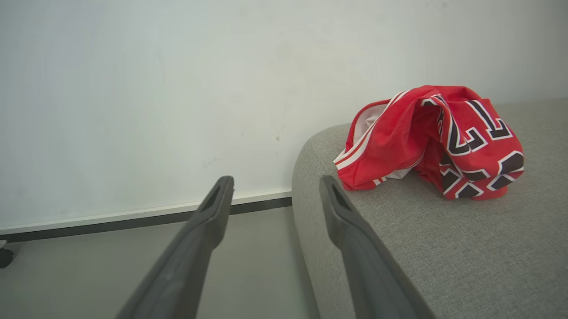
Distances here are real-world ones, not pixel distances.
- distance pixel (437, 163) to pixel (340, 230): 20.8cm
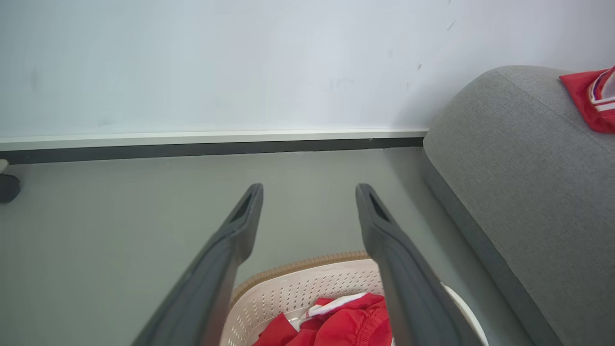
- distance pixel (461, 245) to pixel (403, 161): 27.2cm
